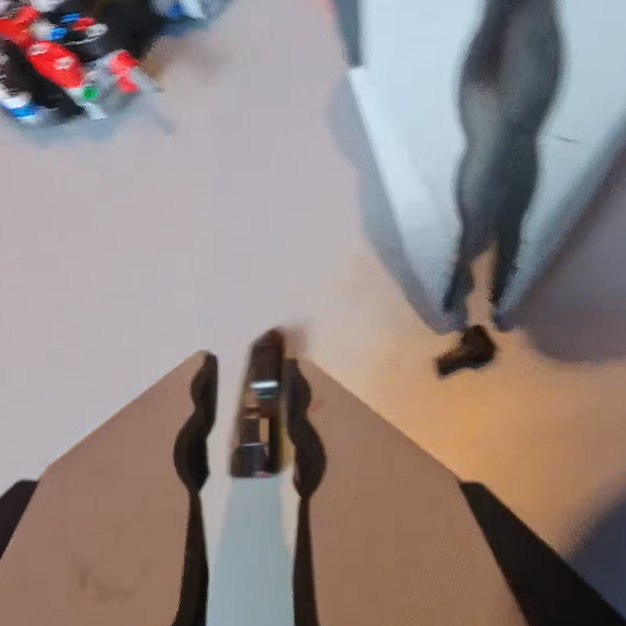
[INFO] camera depth of point (33, 393): 0.201 metres
[INFO] sensor-to-point (384, 24) distance: 0.145 metres
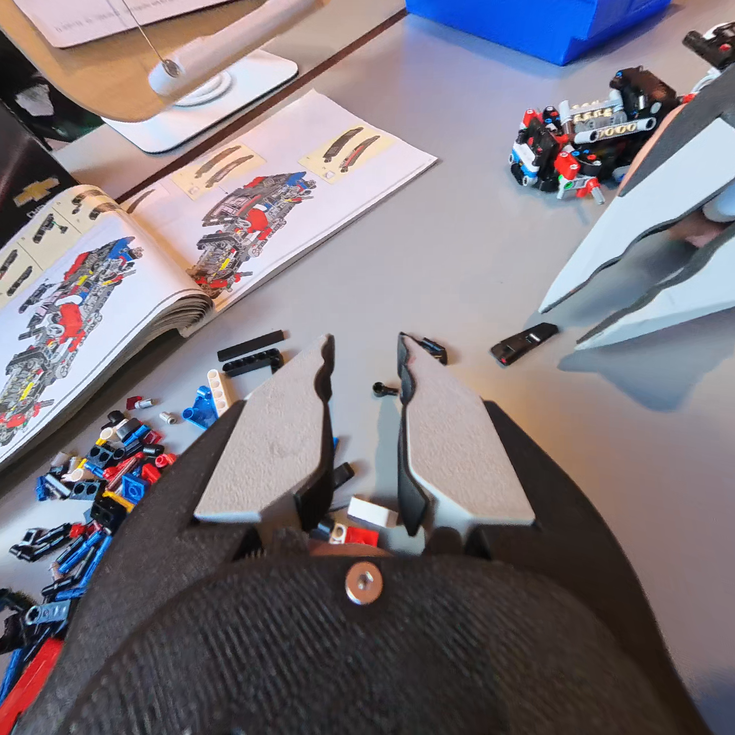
[INFO] camera depth of point (273, 272): 0.249 metres
[INFO] sensor-to-point (249, 442) distance: 0.079 metres
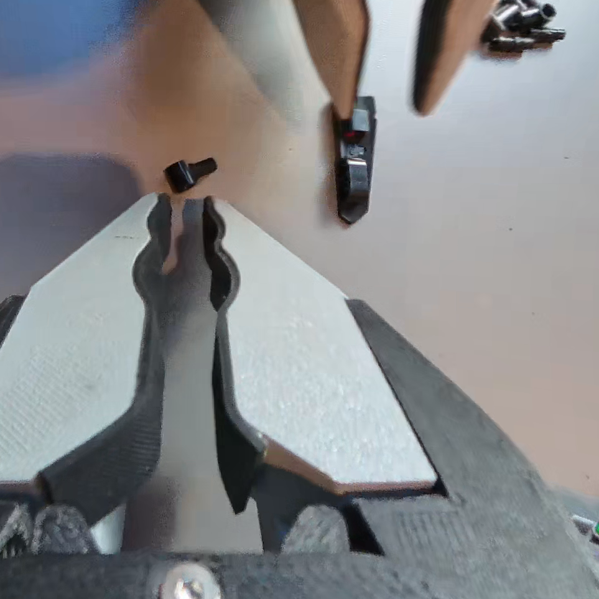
[INFO] camera depth of point (509, 20): 0.204 metres
[INFO] sensor-to-point (295, 261) distance: 0.108 metres
